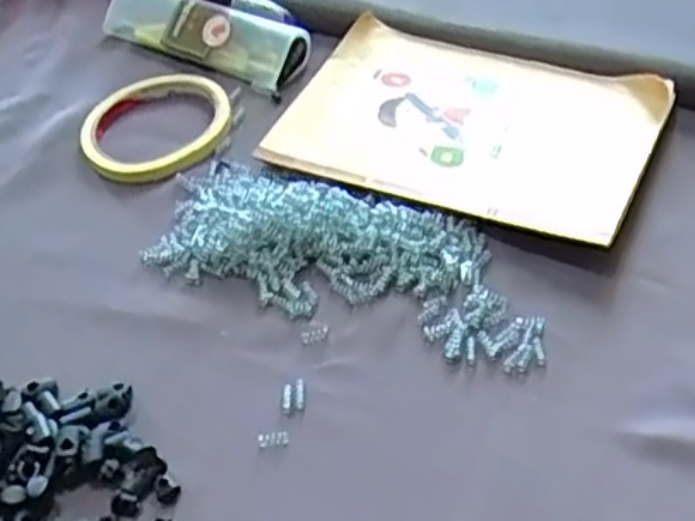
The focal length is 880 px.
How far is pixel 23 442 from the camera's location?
0.378 m

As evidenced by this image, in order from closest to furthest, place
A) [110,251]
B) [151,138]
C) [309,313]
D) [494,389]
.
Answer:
[494,389]
[309,313]
[110,251]
[151,138]

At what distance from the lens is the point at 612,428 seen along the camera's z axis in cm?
37.6

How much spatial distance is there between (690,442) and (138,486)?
0.765 feet

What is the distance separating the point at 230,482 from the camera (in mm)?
374

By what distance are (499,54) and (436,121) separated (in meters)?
0.077

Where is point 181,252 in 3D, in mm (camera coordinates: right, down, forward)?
(-88, -4, 467)

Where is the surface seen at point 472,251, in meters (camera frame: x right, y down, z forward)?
(0.064, -0.005, 0.447)

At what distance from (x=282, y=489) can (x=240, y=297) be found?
114 mm

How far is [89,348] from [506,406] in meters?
0.201

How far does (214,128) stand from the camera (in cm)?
53.6

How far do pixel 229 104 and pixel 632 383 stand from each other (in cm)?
30.1

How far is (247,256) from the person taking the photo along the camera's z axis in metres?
0.455

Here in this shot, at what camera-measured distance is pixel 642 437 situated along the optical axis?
0.372 meters

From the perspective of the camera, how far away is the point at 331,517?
0.359 meters

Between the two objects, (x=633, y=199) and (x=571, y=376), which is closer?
(x=571, y=376)

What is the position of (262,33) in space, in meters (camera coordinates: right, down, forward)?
(-0.057, -0.153, 0.589)

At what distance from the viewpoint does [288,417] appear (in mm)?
392

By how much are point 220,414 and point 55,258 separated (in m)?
0.149

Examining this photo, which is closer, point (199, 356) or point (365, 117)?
point (199, 356)

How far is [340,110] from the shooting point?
53.1 cm

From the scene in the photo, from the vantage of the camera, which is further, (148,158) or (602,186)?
(148,158)

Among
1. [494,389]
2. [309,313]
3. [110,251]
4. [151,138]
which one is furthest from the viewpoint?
[151,138]
